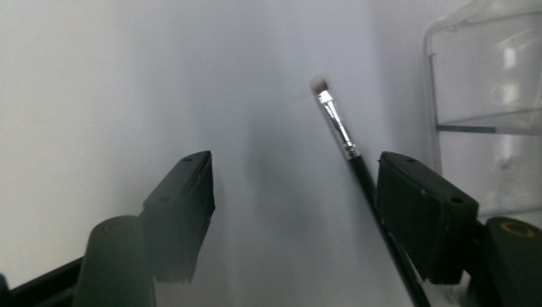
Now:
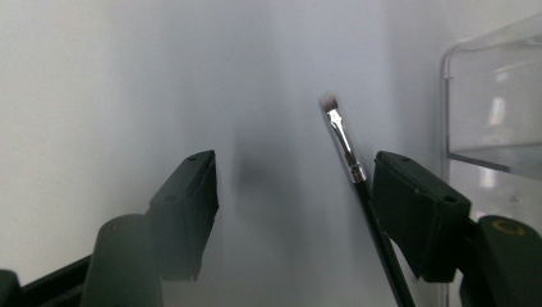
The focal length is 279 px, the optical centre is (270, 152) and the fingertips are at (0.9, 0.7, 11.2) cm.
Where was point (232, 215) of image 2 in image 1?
[237, 207]
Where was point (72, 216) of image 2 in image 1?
[82, 213]
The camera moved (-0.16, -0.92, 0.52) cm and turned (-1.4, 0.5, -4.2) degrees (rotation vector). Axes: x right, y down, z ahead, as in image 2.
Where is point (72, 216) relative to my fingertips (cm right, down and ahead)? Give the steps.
In image 1: (82, 213)
Lens distortion: small
Corrected for the turn = (82, 213) rotated by (1.4, -0.5, 4.2) degrees = (76, 192)
Parallax in y = 192 - 216 = -24 px
Pixels from centre = 192 - 152 = 40 px
Depth = (focal length × move down - pixels from centre × move ahead) / parallax = (279 × (-0.92) - 40 × 0.52) / (-24) = (-256.68 - 20.8) / (-24) = -277.48 / (-24) = 11.6 cm
Right of the camera = (x - centre x) × depth / focal length = (72 - 270) × 11.6 / 279 = -8.2 cm
Down from the camera = (y - centre y) × depth / focal length = (216 - 152) × 11.6 / 279 = 2.7 cm
Offset = (right, down, depth) - fingertips = (-8.2, 2.7, 11.6) - (0.9, 0.7, 11.2) = (-9.1, 2.0, 0.4) cm
Between the fingers? no
